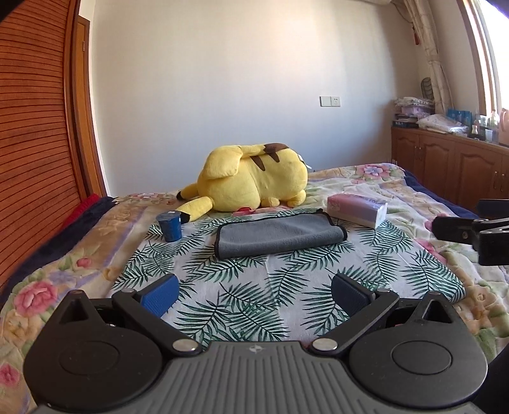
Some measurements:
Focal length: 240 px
If the pink tissue pack were pushed toward the right edge of the photo, would it get horizontally farther from the blue cylinder at column 168, row 220?
yes
Nudge the blue cylinder at column 168, row 220 a little rightward in the picture: are the pink tissue pack and the blue cylinder at column 168, row 220 then closer together or further apart?
closer together
